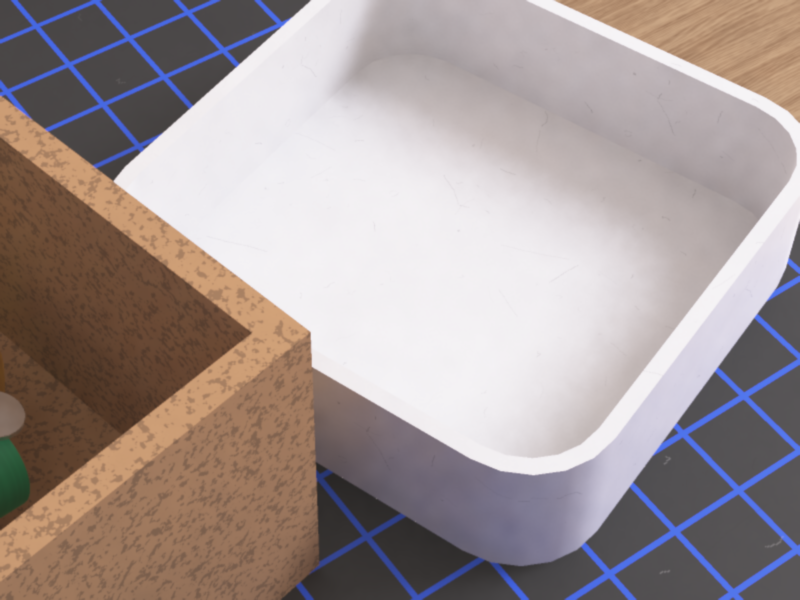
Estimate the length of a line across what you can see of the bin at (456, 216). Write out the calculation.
Real size ≈ 20.0 cm
Endpoints: (244, 60), (697, 393)
Apparent size = sqrt((697 - 244)^2 + (393 - 60)^2) = 562 px
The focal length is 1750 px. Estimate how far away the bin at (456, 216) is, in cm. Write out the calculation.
Distance = focal length * real size / apparent size = 1750 * 20.0 / 562 = 62.3 cm
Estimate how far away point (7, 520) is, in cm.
56.5
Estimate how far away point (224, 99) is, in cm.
62.1
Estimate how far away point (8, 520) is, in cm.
56.5
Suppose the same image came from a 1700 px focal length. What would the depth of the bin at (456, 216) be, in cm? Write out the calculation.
Distance = focal length * real size / apparent size = 1700 * 20.0 / 562 = 60.5 cm
